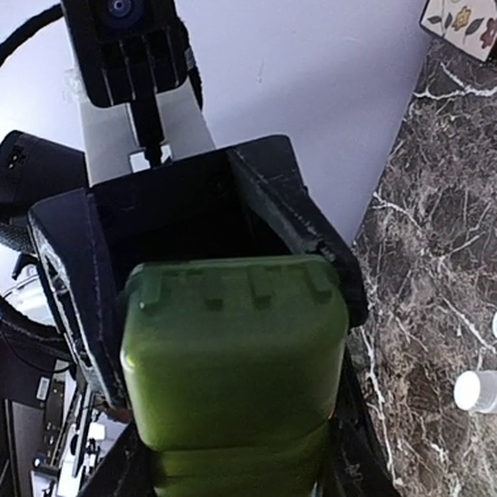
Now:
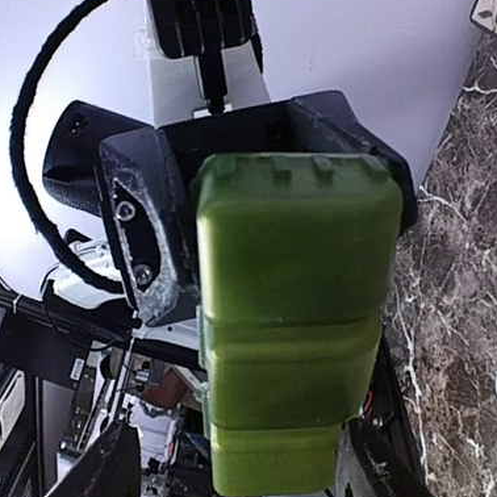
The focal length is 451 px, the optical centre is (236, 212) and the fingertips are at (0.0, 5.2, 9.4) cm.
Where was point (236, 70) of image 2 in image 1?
[173, 111]
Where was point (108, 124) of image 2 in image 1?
[47, 156]
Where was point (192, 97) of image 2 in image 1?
[127, 145]
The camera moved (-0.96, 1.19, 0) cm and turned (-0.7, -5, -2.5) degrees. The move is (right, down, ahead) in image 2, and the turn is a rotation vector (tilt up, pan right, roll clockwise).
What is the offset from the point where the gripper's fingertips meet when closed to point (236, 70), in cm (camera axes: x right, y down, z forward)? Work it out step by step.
Same point in image 1: (173, 111)
Lens distortion: too large to triangulate
Estimated depth ≈ 17.7 cm
Right of the camera ≈ 0.0 cm
Down from the camera ≈ -5.8 cm
Offset = (right, down, depth) − fingertips = (0.0, -5.8, 17.7) − (0.0, 5.2, 9.4) = (0.0, -11.0, 8.3) cm
Is that point where the fingertips would close? no
